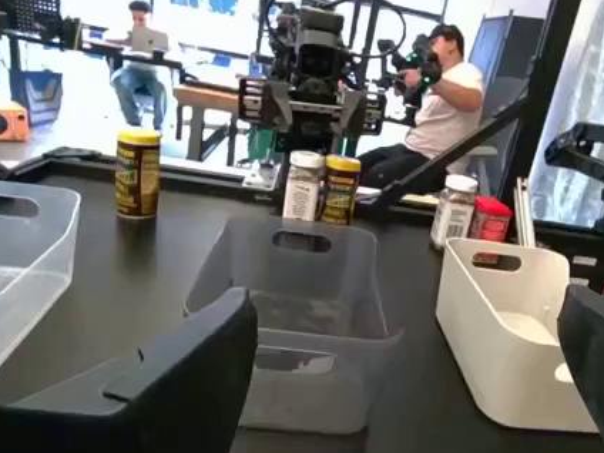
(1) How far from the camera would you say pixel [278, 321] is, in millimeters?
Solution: About 443 mm
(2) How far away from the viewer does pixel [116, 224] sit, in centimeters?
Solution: About 59.0 cm
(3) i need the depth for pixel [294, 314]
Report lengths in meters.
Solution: About 0.458 m
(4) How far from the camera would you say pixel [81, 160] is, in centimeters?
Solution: About 78.8 cm
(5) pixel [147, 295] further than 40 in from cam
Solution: No
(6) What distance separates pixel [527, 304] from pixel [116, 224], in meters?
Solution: About 0.500 m
